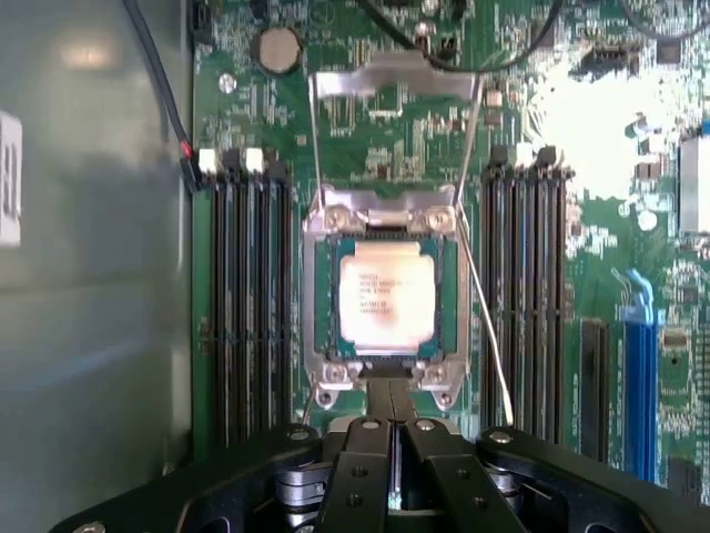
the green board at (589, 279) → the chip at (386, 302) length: 9.6 centimetres
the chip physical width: 4.3 centimetres
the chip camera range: 19.4 centimetres
